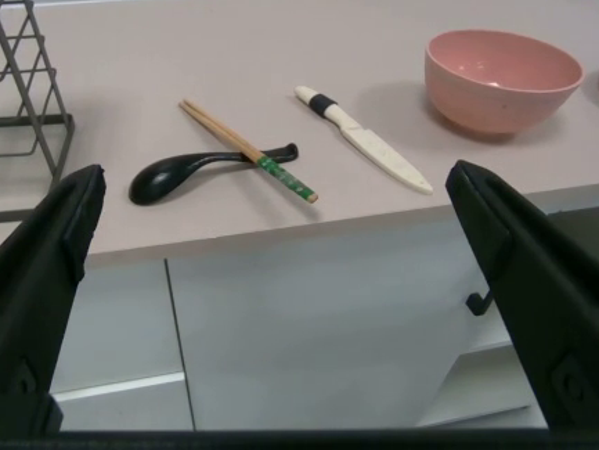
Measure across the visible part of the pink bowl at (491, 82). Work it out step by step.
Actual span ≈ 14.2 cm
Edges: (426, 82), (580, 82)
Span in the image = 580 − 426 = 154 px
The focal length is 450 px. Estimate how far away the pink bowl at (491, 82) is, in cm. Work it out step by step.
Depth = focal length × actual span ÷ span in the image = 450 × 14.2 ÷ 154 = 41.5 cm
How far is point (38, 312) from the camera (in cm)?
8.6
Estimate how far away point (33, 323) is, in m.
0.084
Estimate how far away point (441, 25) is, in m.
0.707
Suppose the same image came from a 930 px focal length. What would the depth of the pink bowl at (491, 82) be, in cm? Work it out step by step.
Depth = focal length × actual span ÷ span in the image = 930 × 14.2 ÷ 154 = 85.8 cm
